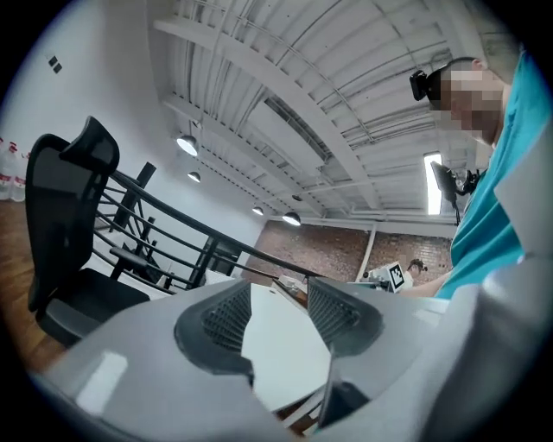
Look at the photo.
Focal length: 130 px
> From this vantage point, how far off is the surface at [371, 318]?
4.6cm.
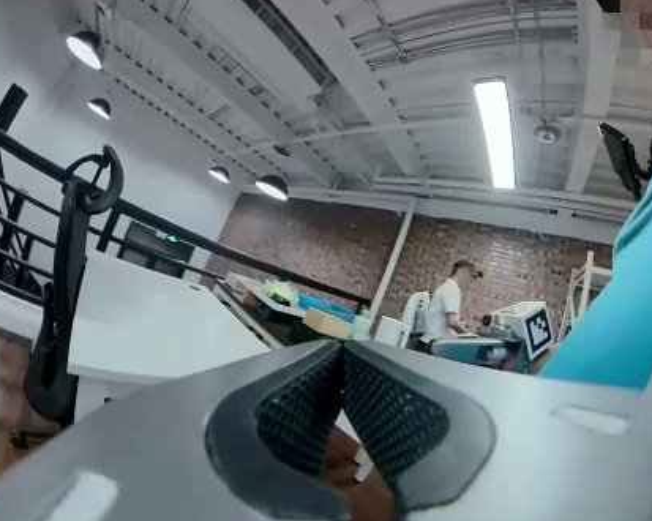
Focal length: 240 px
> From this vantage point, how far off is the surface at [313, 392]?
9.3cm.
